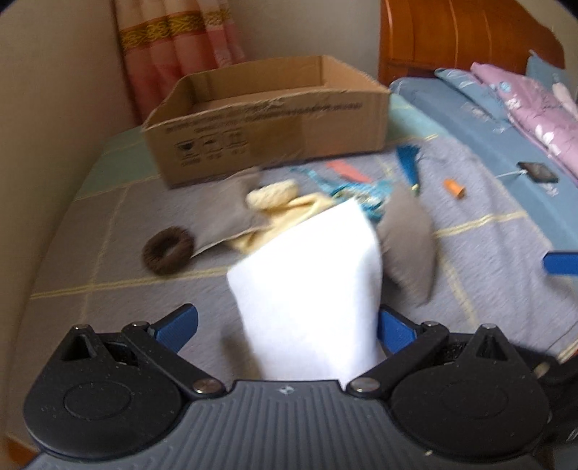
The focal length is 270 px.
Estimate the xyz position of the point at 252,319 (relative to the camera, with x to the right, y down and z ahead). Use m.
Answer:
(-0.021, 0.048, 0.164)

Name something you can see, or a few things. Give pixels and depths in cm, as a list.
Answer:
- open brown cardboard box (267,119): 23.6 cm
- grey checked blanket (108,289): 19.4 cm
- flat white cloth (310,289): 14.8 cm

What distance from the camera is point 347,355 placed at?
0.409ft

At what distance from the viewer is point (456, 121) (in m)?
0.62

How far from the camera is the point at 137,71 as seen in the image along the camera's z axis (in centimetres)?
52.3

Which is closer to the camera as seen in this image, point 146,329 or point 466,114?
point 146,329

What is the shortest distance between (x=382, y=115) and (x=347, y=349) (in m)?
0.23

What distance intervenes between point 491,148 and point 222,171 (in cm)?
68.6

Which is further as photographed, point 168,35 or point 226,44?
point 226,44

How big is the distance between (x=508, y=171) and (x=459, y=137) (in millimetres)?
206

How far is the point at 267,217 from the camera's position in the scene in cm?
20.3

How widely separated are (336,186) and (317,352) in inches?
6.48

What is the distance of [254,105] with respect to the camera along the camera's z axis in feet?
0.73

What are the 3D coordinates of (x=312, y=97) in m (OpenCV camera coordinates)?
(0.025, -0.136, 0.225)

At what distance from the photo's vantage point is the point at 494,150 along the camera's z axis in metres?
0.52

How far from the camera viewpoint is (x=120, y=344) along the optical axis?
80 millimetres

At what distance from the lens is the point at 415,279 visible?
156mm

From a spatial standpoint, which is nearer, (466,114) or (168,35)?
(168,35)
